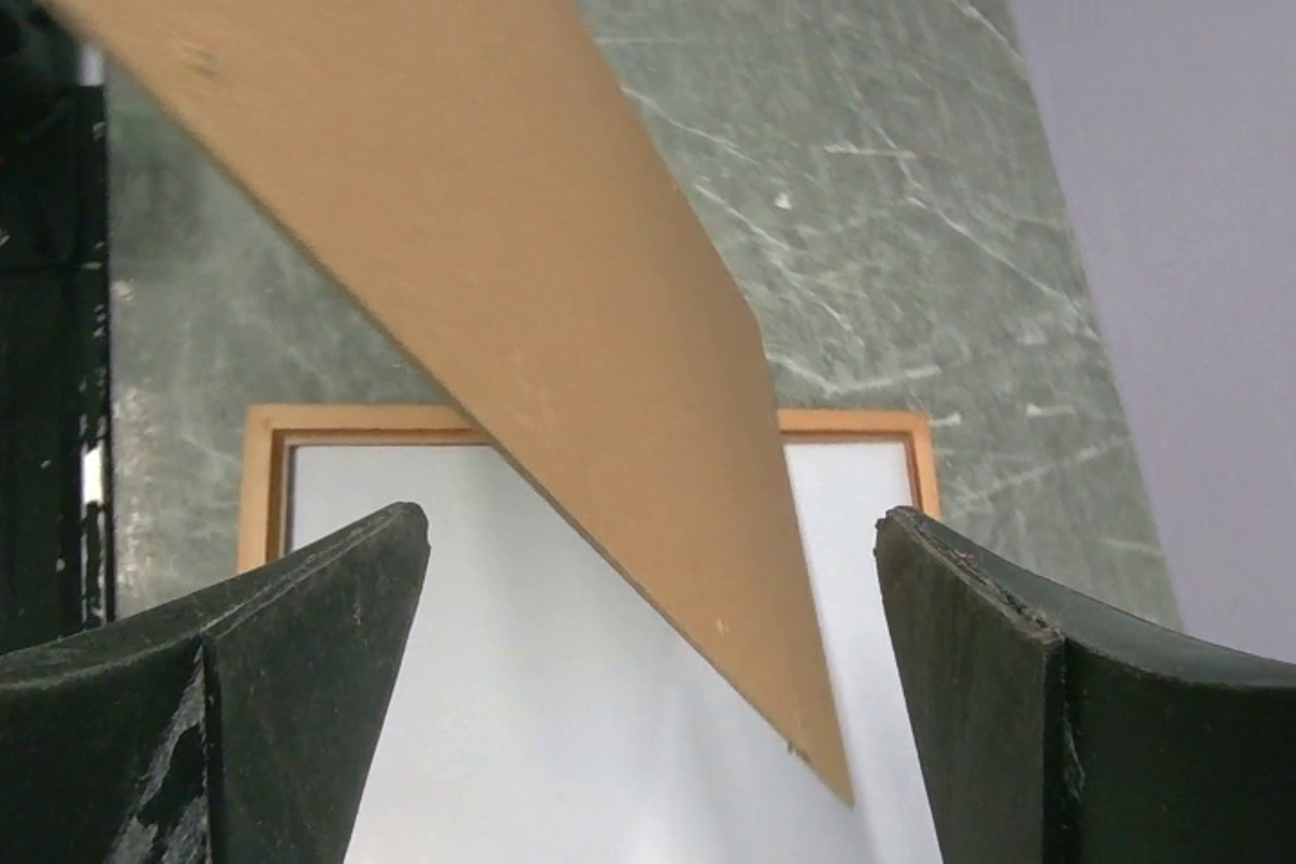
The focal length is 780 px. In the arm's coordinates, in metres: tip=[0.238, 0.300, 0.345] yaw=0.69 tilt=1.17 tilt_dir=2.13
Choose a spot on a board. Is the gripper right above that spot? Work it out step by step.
Board: at (578, 747)
Where the gripper would land: (510, 611)
Error right in the image ≈ 0.044 m
Error up in the image ≈ -0.078 m
Image right, in the arm's axes = (cos(yaw), sin(yaw)) = (cos(0.69), sin(0.69)) = (0.771, 0.637)
Image up, in the arm's axes = (-sin(yaw), cos(yaw)) = (-0.637, 0.771)
Move = error right · image right + error up · image up = 0.044 · (0.771, 0.637) + (-0.078) · (-0.637, 0.771) = (0.084, -0.032) m
Target = tip + move = (0.238, 0.300) + (0.084, -0.032) = (0.322, 0.268) m
Distance to move = √(0.084² + (-0.032)²) = 0.090 m
Lined up (within 0.02 m)? 0.090 ≥ 0.02, so no
